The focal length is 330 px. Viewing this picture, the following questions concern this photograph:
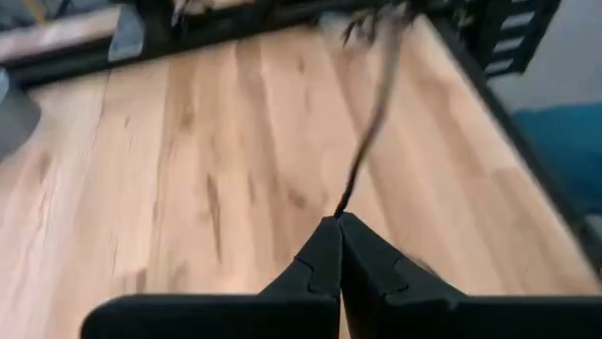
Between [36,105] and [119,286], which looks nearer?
[119,286]

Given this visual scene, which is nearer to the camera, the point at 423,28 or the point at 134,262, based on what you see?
the point at 134,262

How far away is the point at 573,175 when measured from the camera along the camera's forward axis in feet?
1.30

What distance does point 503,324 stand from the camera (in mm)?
34

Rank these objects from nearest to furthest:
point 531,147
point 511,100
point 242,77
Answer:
point 531,147 → point 242,77 → point 511,100

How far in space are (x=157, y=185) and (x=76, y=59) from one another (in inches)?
11.43

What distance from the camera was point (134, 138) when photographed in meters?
0.40

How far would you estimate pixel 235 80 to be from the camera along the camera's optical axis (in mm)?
437

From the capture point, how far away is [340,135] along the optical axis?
0.36 m

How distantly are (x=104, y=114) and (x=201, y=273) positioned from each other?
0.917ft

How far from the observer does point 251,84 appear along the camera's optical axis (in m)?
0.43

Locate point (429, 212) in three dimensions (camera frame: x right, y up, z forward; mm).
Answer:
(116, -39, 294)

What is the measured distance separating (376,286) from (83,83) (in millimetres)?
554

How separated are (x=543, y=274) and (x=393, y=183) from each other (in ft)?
0.46

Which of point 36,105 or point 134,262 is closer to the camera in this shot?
point 134,262

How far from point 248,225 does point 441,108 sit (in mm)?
242

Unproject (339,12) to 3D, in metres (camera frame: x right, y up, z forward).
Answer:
(0.055, 0.223, 0.469)

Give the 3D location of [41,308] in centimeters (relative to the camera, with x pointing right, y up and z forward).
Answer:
(-23.6, -12.6, 29.6)

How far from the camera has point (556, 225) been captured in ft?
0.89

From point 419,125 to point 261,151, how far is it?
0.568 feet

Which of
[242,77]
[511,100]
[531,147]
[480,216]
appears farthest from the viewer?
[511,100]

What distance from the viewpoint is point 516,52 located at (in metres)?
0.56

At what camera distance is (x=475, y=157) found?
1.047 ft
